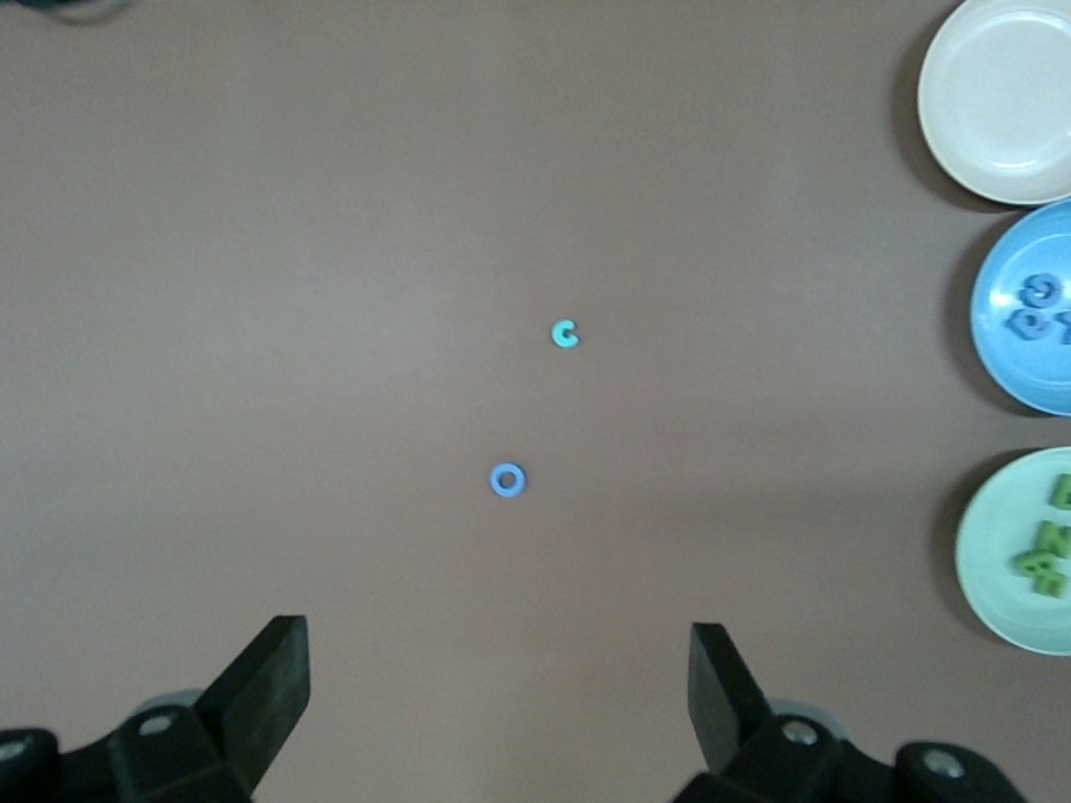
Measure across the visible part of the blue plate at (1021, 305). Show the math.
Real size ≈ 16.5 cm
Edge pixels: (1020, 219), (1020, 400)
Size in pixels = 400 - 219 = 181 px
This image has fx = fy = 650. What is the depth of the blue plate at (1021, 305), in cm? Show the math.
Distance from the camera = focal length · real size / size in pixels = 650 · 16.5 / 181 = 59.3 cm
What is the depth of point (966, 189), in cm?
60.1
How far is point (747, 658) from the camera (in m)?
0.641
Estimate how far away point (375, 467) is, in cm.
64.4
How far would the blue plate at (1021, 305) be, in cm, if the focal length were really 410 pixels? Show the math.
Distance from the camera = focal length · real size / size in pixels = 410 · 16.5 / 181 = 37.4 cm
